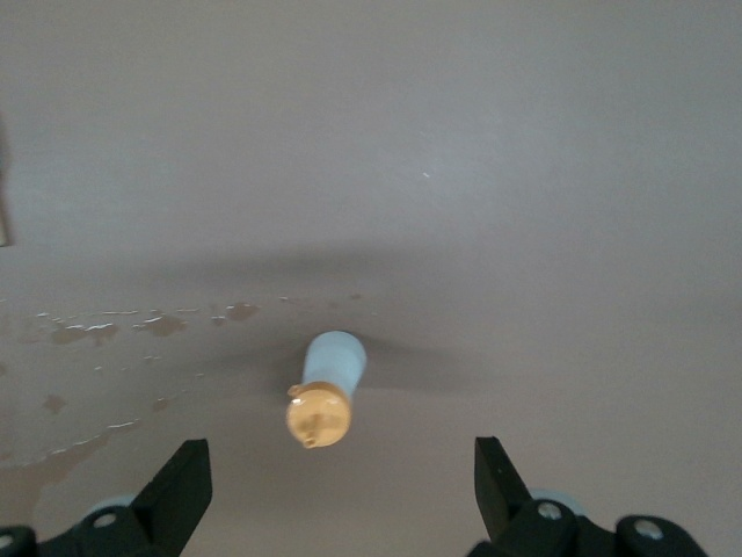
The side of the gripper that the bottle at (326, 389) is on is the left.
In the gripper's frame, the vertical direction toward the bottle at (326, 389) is down.
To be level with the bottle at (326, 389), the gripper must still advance 21.5 cm.
